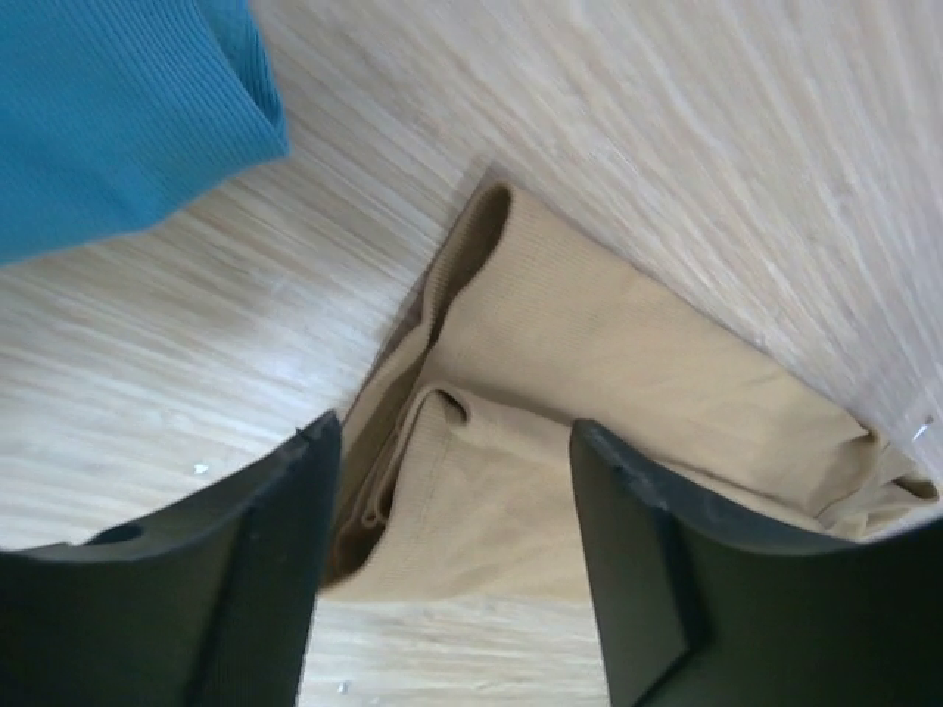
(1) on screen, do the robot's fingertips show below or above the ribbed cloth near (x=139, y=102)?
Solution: The robot's fingertips appear below the ribbed cloth near (x=139, y=102) in the image.
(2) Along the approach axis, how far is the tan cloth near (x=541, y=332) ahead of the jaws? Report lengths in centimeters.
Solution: Estimated 7.0 cm.
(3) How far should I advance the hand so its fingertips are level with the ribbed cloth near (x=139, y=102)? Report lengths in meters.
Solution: Something like 0.031 m.
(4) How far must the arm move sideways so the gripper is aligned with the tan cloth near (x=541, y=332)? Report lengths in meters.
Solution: Estimate: 0.031 m to the right.
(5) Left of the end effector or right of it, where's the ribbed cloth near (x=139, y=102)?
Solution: I'd say left.
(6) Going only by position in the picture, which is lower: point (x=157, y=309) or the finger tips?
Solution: In the picture, the finger tips appear lower than point (x=157, y=309).
